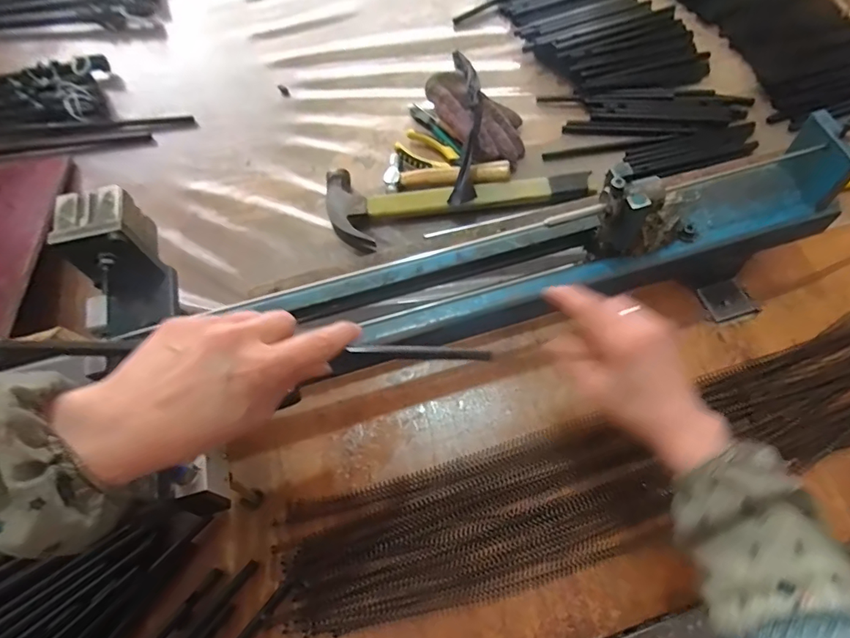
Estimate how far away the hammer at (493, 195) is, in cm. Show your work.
Opposite edges: (325, 192), (586, 195)
Actual span across the line of sight ≈ 32.6 cm
Span in pixels = √((586 - 325)² + (195 - 192)²) = 261 px
Focal length ≈ 470 px
Depth = focal length × actual span / span in pixels = 470 × 32.6 / 261 = 58.7 cm
